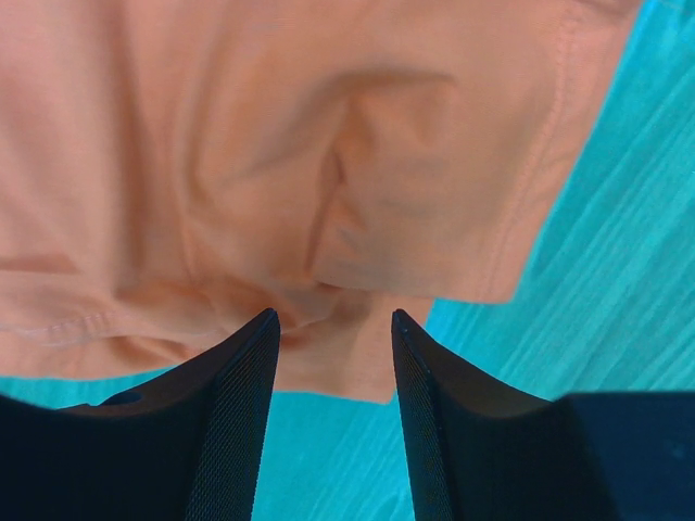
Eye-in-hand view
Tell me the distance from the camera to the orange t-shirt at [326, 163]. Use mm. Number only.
146
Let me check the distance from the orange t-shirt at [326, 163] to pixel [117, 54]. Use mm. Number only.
71
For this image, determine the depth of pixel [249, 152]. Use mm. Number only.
140
